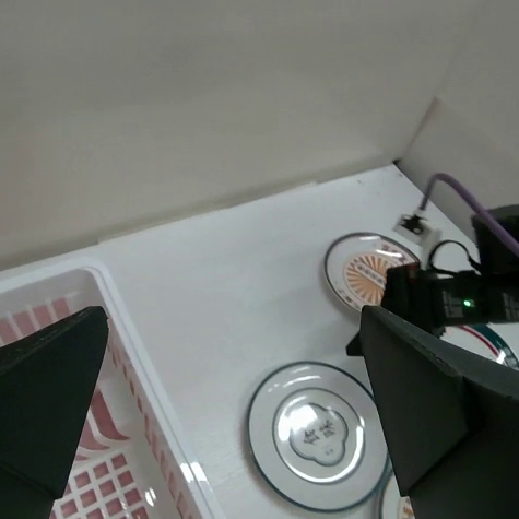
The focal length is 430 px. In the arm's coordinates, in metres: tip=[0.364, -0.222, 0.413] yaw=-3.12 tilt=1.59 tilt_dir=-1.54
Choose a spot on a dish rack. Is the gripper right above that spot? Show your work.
Dish rack: pixel (136, 472)
Going straight down, the gripper lands at: (192, 488)
Error right in the picture ≈ -0.057 m
Error up in the picture ≈ 0.042 m
Picture right, in the arm's axes = (cos(yaw), sin(yaw)) = (cos(-3.12), sin(-3.12)) = (-1.000, -0.022)
Picture up, in the arm's axes = (-sin(yaw), cos(yaw)) = (0.022, -1.000)
Move = error right × picture right + error up × picture up = -0.057 × (-1.000, -0.022) + 0.042 × (0.022, -1.000) = (0.058, -0.041) m
Target = tip + move = (0.364, -0.222) + (0.058, -0.041) = (0.422, -0.263) m
Length of the move = √(0.058² + (-0.041)²) = 0.071 m
Lined up (within 0.02 m)? 0.071 ≥ 0.02, so no
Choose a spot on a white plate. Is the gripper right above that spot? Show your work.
White plate: pixel (315, 431)
Going straight down, the gripper lands at: (192, 488)
Error right in the picture ≈ 0.152 m
Error up in the picture ≈ 0.102 m
Picture right, in the arm's axes = (cos(yaw), sin(yaw)) = (cos(-3.12), sin(-3.12)) = (-1.000, -0.022)
Picture up, in the arm's axes = (-sin(yaw), cos(yaw)) = (0.022, -1.000)
Move = error right × picture right + error up × picture up = 0.152 × (-1.000, -0.022) + 0.102 × (0.022, -1.000) = (-0.150, -0.105) m
Target = tip + move = (0.364, -0.222) + (-0.150, -0.105) = (0.214, -0.327) m
Length of the move = √((-0.150)² + (-0.105)²) = 0.183 m
Lined up (within 0.02 m)? 0.183 ≥ 0.02, so no
